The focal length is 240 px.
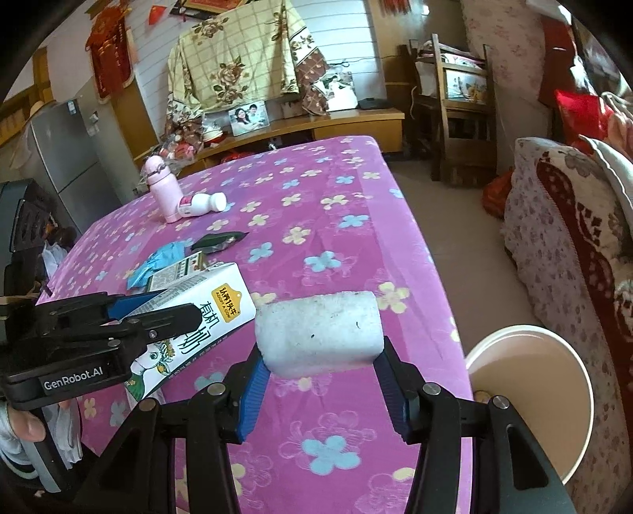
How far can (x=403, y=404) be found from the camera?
69mm

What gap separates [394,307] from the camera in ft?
0.781

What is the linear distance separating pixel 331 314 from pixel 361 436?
124 millimetres

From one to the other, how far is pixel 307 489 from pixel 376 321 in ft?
0.493

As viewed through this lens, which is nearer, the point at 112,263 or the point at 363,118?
the point at 112,263

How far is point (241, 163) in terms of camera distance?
2.305 feet

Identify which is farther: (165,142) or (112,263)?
(165,142)

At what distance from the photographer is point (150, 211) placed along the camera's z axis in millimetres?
629

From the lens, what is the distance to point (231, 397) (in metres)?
0.073

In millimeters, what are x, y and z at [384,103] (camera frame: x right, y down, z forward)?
(441, -1185, 1271)

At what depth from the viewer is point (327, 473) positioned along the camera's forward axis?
0.473 ft

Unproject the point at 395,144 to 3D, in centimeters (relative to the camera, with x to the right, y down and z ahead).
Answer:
(47.2, -83.6, 127.2)

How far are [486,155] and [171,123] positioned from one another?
2008 mm

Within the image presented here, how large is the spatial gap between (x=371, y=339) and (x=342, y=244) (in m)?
0.230

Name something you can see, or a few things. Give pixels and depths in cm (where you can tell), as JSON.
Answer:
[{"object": "white foam block", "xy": [319, 332], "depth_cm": 10.0}, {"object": "round bin", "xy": [530, 395]}]

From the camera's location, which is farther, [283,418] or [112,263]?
[112,263]

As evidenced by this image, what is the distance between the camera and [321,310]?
0.350 ft

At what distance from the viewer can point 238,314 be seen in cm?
17.6
